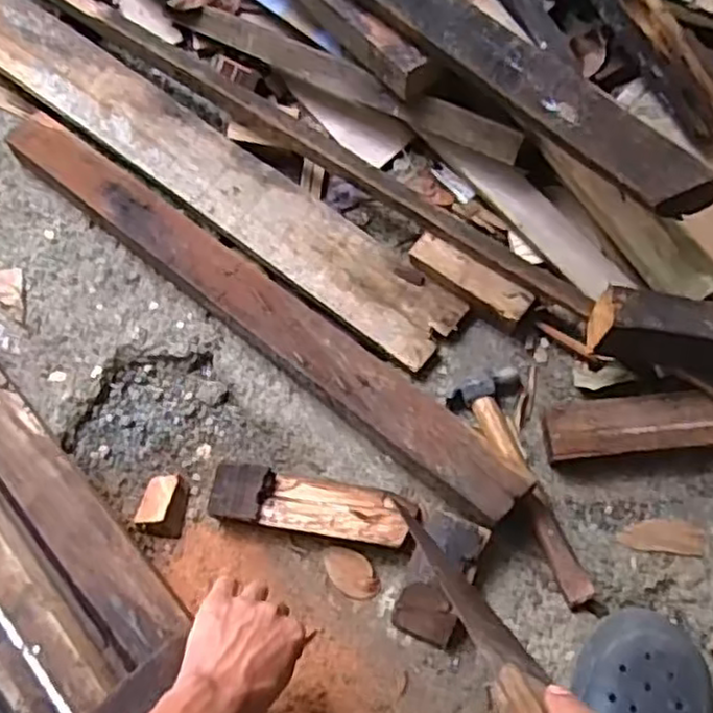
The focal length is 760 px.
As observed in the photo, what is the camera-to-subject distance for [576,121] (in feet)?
2.38

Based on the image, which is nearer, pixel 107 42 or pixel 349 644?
pixel 349 644

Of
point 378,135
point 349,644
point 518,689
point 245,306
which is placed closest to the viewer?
point 518,689

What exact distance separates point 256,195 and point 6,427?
0.38m

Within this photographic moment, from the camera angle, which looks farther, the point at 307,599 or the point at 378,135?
the point at 378,135

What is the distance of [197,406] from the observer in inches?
33.58

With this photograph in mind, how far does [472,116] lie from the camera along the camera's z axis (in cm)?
81.1

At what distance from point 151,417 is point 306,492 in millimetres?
206

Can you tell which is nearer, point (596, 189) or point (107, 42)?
point (596, 189)

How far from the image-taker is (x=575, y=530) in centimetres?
75.8

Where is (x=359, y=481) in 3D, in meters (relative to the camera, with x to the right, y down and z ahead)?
(0.003, 0.131, 0.789)

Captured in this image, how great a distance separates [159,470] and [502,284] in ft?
1.39

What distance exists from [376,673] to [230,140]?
622 mm

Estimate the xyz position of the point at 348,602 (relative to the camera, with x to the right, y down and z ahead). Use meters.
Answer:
(-0.008, 0.244, 0.746)

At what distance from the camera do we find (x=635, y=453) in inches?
29.87

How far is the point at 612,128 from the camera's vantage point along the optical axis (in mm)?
714

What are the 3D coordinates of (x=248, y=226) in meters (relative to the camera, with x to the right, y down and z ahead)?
(-0.125, -0.151, 0.881)

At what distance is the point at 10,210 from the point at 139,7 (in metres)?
0.35

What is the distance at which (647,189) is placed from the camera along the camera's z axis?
69.0 centimetres

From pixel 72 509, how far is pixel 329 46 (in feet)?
2.01

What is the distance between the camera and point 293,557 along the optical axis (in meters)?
0.77

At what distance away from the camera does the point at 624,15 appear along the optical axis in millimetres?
840

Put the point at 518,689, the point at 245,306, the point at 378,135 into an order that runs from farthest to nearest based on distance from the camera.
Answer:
the point at 378,135 > the point at 245,306 > the point at 518,689
